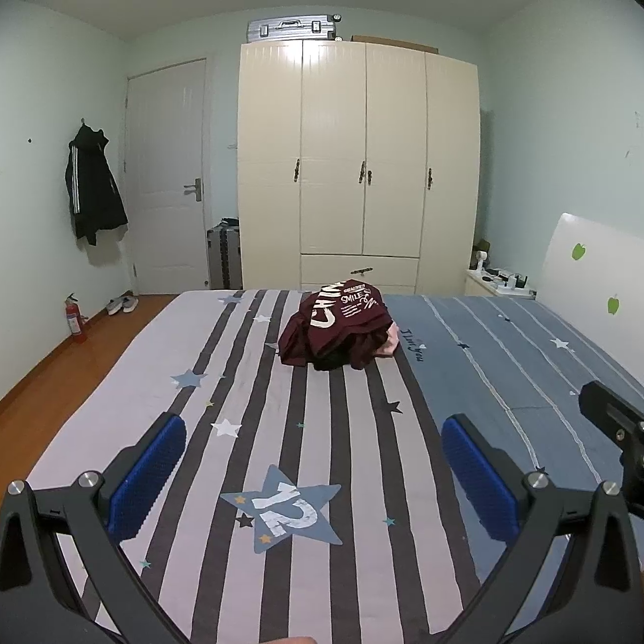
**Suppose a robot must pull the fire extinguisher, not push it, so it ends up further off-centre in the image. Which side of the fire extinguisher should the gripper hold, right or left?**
left

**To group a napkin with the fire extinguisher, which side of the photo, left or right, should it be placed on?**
left

